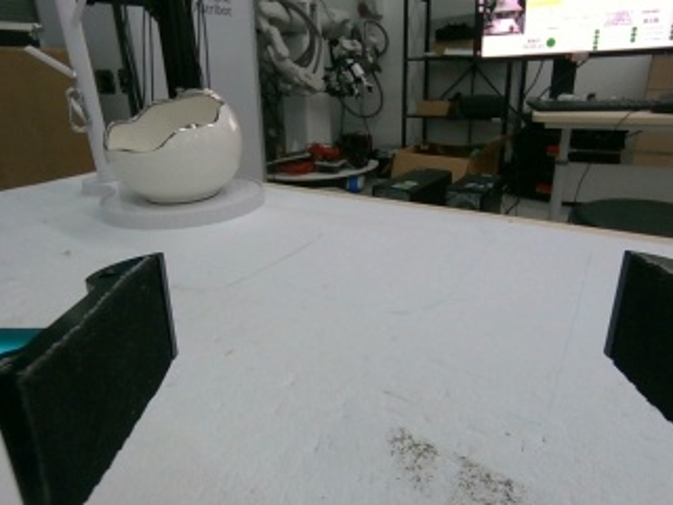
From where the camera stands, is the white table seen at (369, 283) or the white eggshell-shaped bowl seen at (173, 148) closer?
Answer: The white table
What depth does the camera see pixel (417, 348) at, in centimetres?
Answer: 23.1 centimetres
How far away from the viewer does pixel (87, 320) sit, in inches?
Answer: 2.7 inches
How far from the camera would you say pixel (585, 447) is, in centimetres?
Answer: 16.8 centimetres
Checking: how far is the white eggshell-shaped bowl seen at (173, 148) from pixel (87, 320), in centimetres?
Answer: 36.6 centimetres
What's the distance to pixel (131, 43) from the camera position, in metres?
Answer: 1.452 metres
